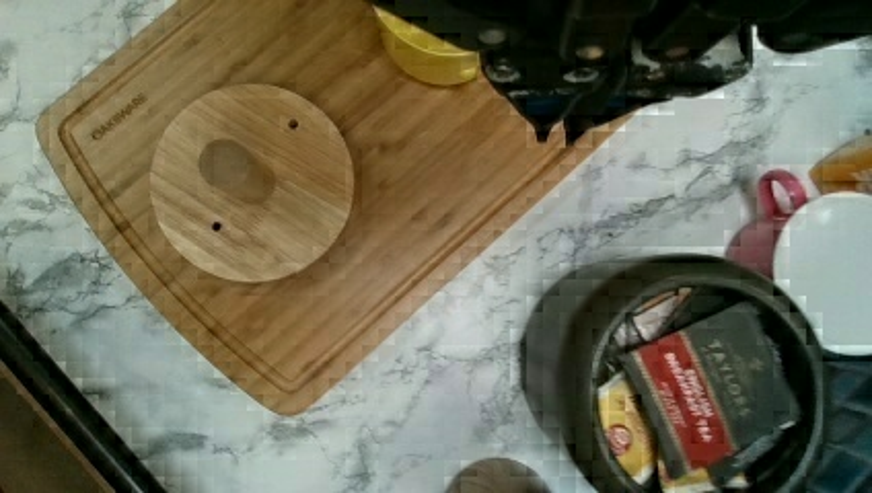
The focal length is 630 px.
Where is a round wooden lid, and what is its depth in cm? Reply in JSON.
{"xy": [251, 169], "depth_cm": 39.3}
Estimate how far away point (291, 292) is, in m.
0.473
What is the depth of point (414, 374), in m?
0.493
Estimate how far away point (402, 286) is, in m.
0.479
